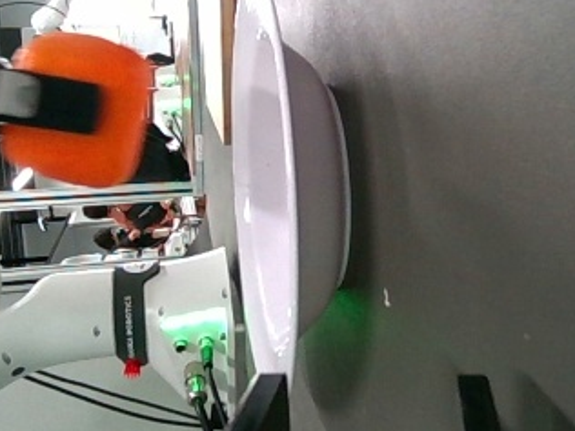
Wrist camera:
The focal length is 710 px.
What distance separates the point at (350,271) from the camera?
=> Approximately 32.4 cm.
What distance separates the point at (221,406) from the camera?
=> Approximately 88.4 cm.
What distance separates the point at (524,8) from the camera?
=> Approximately 15.0 cm.
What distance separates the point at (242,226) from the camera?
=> Approximately 45.0 cm.
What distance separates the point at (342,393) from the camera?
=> Approximately 35.2 cm.
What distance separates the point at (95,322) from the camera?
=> Approximately 89.4 cm.
